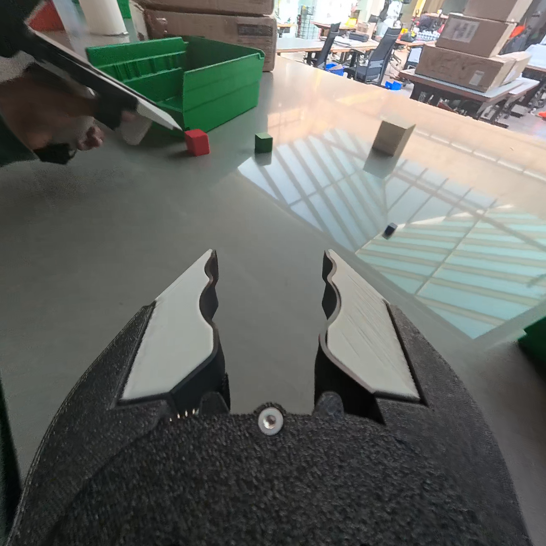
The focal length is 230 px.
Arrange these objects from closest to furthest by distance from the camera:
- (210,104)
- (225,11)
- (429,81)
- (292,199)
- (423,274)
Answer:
(423,274) < (292,199) < (210,104) < (225,11) < (429,81)

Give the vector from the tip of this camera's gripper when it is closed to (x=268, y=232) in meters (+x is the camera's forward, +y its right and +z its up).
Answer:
(0.141, -0.006, 0.038)

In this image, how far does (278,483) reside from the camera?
0.043 metres

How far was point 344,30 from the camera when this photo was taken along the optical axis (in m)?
4.234

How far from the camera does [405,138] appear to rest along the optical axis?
0.459m

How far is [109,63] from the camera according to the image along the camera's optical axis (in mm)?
433

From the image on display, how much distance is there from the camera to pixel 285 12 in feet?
14.770

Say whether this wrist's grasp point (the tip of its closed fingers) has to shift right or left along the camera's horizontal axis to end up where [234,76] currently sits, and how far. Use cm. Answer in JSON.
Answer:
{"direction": "left", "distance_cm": 7.7}

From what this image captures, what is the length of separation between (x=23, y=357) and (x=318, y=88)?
0.931m

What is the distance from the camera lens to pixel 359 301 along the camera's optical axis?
9.3 cm

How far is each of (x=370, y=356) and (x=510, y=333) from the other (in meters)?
0.264

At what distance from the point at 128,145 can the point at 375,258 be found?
449 millimetres

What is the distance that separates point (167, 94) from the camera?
551 mm

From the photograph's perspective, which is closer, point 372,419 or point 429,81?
point 372,419

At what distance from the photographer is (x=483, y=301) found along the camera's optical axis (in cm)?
25.2

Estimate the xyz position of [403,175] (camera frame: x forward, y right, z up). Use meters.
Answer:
(0.420, 0.239, 0.179)

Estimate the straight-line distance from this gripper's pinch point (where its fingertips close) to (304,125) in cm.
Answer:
50.1

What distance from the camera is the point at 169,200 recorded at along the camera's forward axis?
317 millimetres

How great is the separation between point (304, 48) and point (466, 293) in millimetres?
4015

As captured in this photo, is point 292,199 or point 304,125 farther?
point 304,125

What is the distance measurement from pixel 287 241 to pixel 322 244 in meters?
0.045

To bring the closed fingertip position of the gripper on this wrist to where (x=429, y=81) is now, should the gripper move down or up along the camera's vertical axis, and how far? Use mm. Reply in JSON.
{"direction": "up", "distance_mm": 1544}

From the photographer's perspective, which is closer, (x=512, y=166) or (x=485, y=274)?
(x=485, y=274)

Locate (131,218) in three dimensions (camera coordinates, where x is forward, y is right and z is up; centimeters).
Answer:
(28.8, -17.8, 6.9)

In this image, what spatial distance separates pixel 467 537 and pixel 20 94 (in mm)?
438

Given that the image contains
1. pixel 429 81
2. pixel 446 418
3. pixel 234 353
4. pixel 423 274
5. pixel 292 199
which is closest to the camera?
pixel 446 418

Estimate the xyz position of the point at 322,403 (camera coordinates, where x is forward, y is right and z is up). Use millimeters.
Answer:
(58, 12, -33)
